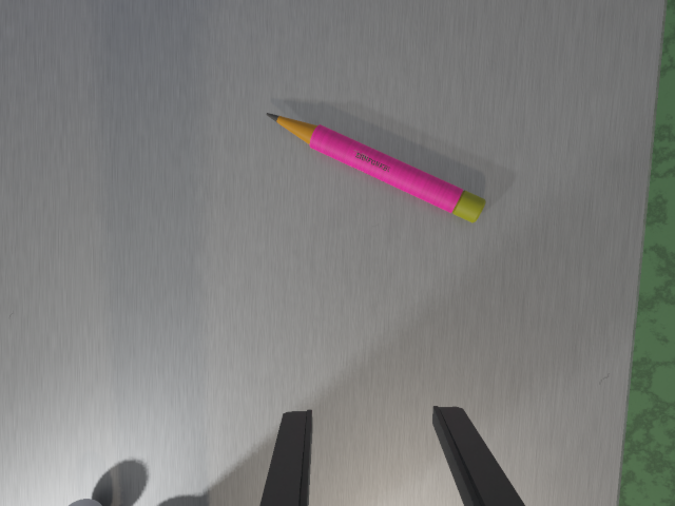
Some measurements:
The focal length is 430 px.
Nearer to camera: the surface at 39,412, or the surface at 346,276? the surface at 346,276
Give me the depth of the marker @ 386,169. ~22.1 centimetres
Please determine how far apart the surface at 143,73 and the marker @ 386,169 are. ~16.4 centimetres
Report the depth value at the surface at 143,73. ~26.2 centimetres
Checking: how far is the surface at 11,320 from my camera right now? ~29.5 centimetres
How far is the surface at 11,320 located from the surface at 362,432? ~25.1 centimetres
